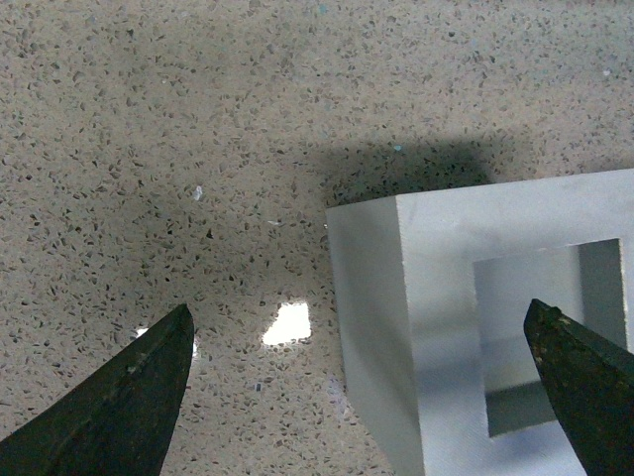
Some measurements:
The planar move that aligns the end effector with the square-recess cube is 22 millimetres right and 9 millimetres up.
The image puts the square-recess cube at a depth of 103 millimetres.
